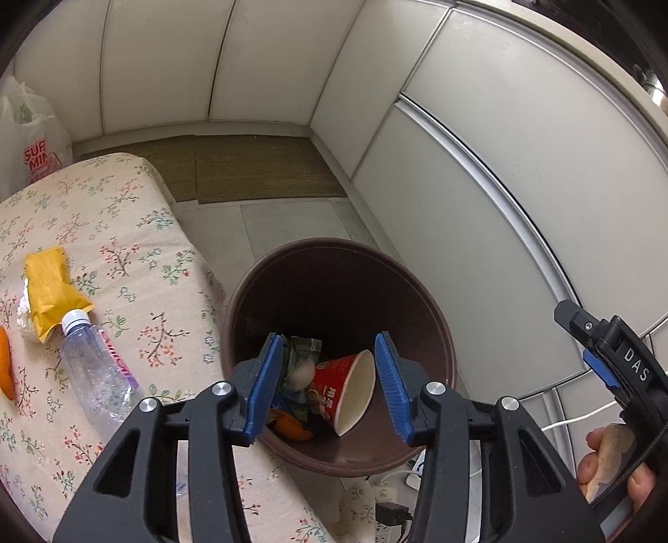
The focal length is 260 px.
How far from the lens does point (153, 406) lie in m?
0.06

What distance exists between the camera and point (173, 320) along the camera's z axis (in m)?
0.22

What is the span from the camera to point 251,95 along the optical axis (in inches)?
27.78

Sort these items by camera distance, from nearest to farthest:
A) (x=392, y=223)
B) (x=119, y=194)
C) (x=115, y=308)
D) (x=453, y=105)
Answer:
(x=115, y=308) < (x=119, y=194) < (x=453, y=105) < (x=392, y=223)

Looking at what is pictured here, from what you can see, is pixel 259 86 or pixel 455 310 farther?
pixel 259 86

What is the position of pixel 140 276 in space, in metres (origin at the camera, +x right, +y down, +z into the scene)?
(-0.202, 0.000, 0.222)

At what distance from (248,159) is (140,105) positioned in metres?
0.46

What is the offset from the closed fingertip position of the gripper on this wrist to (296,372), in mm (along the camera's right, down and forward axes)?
(-56, 131, 290)

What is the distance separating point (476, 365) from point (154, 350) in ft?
1.87

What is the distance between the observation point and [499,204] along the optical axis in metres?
0.38

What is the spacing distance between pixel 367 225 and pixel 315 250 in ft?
1.76

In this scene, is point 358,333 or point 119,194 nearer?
point 119,194

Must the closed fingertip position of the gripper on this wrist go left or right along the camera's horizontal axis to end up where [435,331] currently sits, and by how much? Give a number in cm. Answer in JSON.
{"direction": "right", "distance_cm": 13.5}

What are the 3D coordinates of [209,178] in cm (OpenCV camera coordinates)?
(-36.4, -29.7, 68.4)

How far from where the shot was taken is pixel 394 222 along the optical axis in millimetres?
636

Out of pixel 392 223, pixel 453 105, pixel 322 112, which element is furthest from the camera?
pixel 322 112

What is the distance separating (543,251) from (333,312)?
1.241ft

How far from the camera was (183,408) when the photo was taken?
6.9 cm

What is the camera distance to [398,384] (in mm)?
82

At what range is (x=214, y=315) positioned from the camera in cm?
25.1

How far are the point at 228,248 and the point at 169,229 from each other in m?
0.32

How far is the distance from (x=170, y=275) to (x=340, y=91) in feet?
2.65

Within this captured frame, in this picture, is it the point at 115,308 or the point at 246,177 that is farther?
the point at 246,177

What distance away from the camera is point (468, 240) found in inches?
17.99

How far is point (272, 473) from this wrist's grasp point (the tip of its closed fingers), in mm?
152

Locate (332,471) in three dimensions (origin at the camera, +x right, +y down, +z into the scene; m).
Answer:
(0.003, 0.157, 0.164)

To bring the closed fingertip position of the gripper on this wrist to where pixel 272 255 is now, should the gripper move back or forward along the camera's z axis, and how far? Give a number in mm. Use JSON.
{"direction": "forward", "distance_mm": 130}
